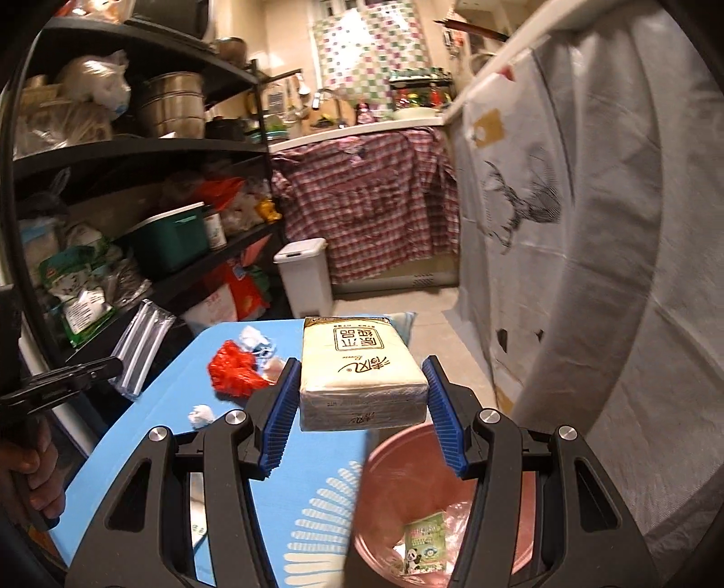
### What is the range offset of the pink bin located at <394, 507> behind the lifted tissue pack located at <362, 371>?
24.5 cm.

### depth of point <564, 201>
29.1 cm.

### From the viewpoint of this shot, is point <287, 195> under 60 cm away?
No.

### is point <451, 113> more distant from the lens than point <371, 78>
No.

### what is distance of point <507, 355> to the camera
55.9 cm.

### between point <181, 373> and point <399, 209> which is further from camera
Point <399, 209>.

